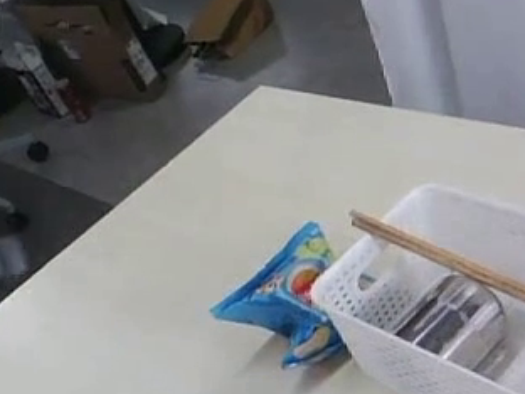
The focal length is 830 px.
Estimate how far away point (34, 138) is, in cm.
302.5
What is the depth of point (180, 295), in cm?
80.4
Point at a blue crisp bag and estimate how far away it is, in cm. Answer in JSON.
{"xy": [273, 302], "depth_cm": 65.5}
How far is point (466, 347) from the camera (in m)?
0.585
